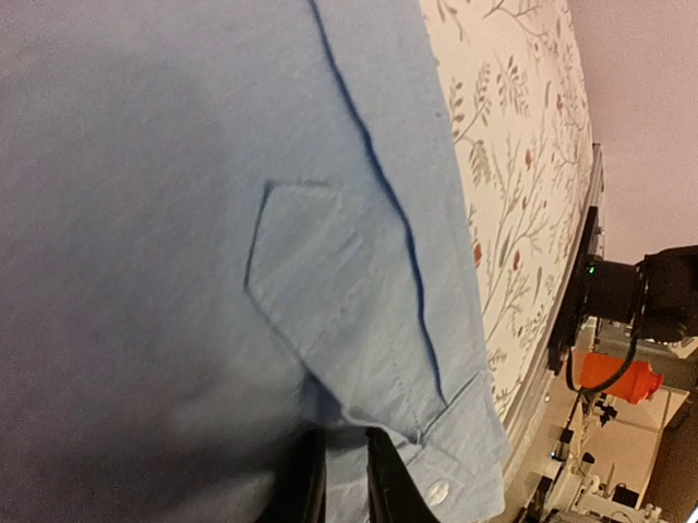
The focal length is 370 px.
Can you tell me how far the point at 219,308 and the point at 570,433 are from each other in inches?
31.03

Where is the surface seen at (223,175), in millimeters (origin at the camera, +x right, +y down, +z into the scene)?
(-23, -15, 66)

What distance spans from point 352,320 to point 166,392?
5.0cm

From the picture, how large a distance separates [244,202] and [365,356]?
5.6 centimetres

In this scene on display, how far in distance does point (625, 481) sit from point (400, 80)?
395.4 cm

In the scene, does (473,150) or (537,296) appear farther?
(537,296)

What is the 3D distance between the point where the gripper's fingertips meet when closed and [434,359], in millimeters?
46

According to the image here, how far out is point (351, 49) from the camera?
82 mm

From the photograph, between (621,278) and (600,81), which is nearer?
(621,278)

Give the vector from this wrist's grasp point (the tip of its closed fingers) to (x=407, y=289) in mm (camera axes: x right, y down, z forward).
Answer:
(18, -42, 16)

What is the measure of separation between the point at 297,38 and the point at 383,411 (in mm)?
106

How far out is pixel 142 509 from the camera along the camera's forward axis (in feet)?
0.19

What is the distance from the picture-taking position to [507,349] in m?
0.20

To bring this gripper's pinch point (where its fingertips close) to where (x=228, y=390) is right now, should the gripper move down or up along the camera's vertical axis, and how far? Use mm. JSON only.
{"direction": "up", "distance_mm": 24}

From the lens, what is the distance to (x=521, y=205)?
0.609ft

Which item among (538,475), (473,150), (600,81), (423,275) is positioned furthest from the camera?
(538,475)

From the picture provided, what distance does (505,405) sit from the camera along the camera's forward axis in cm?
22.9

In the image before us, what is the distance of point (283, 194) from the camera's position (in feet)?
0.25

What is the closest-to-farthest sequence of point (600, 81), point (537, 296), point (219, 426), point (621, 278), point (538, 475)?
point (219, 426), point (537, 296), point (621, 278), point (600, 81), point (538, 475)

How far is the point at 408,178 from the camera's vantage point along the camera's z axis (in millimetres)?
104

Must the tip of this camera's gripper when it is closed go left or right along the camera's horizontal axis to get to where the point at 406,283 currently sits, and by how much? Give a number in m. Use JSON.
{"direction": "right", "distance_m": 0.018}

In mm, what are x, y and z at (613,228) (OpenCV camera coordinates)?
(462, -49, 527)

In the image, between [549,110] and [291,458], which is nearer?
[291,458]

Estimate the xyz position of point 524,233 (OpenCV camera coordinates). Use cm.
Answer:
(10.1, -1.3, 19.4)

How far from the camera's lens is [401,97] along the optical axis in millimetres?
98

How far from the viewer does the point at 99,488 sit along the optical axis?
2.05 inches

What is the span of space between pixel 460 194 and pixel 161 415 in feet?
0.37
